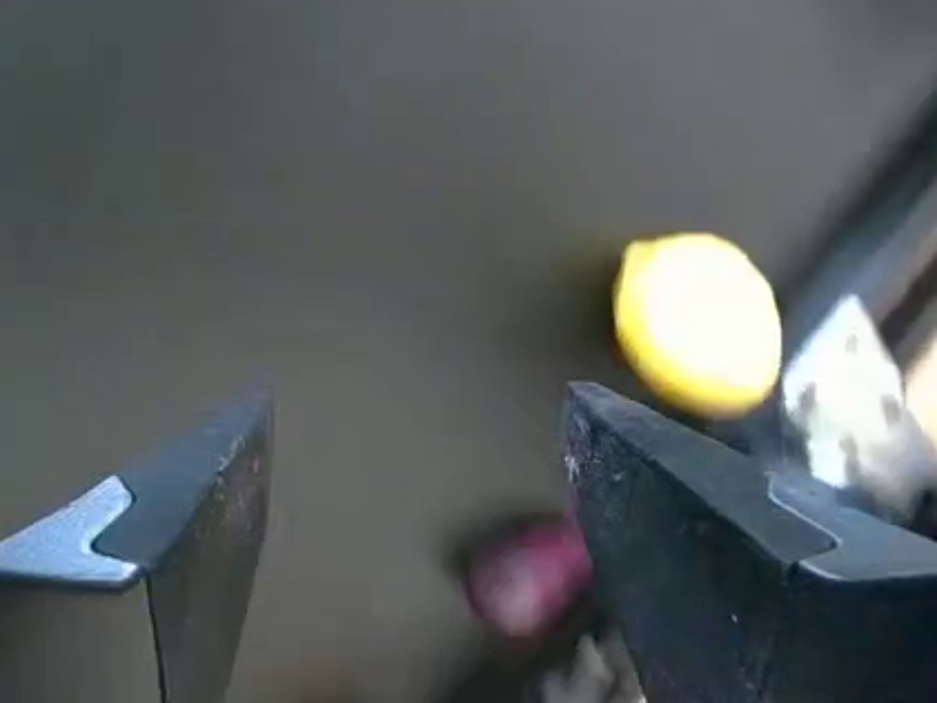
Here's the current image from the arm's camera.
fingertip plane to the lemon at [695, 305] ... 0.13 m
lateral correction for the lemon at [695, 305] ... right
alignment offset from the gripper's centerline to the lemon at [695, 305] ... right 0.10 m and down 0.03 m
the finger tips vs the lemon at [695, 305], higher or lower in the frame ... lower
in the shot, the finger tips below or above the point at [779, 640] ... above
